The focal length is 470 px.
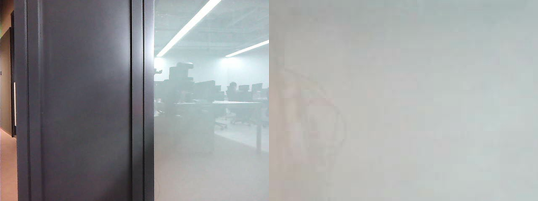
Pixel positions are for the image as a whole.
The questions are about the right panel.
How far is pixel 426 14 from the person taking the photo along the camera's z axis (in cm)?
22.6

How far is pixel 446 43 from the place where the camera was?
0.770 ft

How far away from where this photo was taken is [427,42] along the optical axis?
23.4cm

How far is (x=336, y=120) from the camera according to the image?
0.252 m

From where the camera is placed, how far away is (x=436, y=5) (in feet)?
0.736

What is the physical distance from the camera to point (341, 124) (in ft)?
0.832

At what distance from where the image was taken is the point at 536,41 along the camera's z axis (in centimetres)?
23.7

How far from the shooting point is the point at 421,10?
22.5cm

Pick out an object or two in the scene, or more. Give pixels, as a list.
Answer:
- frosted glass (518, 159)
